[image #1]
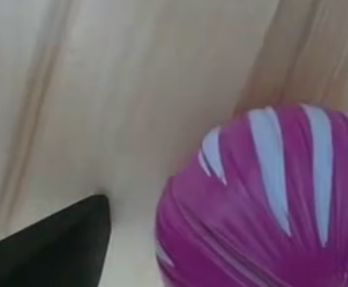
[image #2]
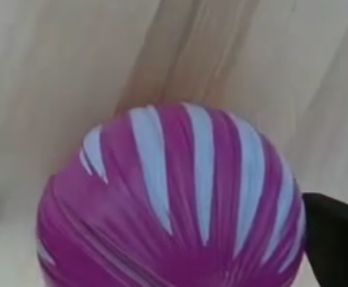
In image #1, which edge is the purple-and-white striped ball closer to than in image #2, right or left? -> Right.
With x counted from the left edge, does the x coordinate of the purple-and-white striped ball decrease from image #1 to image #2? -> Yes.
